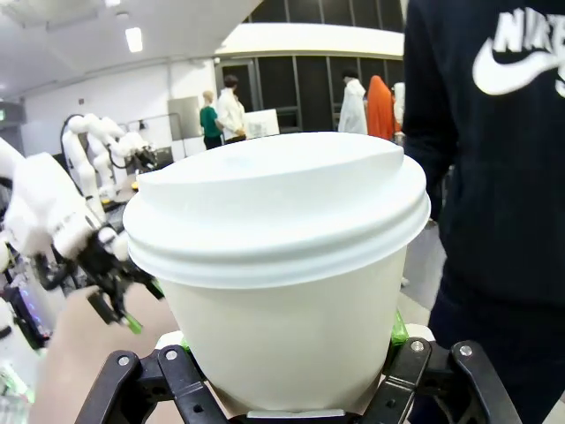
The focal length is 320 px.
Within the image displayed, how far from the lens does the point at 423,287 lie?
221.6 centimetres

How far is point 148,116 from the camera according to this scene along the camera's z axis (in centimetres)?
553.5

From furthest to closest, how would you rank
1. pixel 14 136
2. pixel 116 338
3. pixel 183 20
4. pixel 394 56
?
pixel 394 56
pixel 14 136
pixel 183 20
pixel 116 338

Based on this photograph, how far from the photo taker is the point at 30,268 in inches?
70.13

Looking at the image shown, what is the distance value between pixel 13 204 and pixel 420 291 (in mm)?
2366

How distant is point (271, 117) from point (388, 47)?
3727mm

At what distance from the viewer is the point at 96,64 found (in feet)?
14.342

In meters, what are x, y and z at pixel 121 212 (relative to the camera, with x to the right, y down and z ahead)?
(-1.155, -0.048, 2.120)

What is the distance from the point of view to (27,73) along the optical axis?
3.420 m

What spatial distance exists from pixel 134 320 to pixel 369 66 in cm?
726.3

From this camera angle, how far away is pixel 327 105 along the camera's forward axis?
6422mm

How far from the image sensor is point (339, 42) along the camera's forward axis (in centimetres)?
605.2

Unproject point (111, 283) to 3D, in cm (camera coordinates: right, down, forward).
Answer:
(-27.4, 10.3, 46.1)

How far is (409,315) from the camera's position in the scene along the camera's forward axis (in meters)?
1.939

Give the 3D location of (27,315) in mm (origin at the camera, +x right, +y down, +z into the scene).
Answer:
(-1793, 681, 1683)

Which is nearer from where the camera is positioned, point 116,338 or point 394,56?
point 116,338

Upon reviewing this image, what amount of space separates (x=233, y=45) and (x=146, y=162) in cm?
444.9

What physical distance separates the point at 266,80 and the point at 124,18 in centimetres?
345.4

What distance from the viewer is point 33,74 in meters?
3.605

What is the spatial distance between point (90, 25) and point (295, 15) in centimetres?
412.4

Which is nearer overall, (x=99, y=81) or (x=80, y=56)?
(x=80, y=56)

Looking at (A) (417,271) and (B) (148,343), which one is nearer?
(B) (148,343)

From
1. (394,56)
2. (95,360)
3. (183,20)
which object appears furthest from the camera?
(394,56)
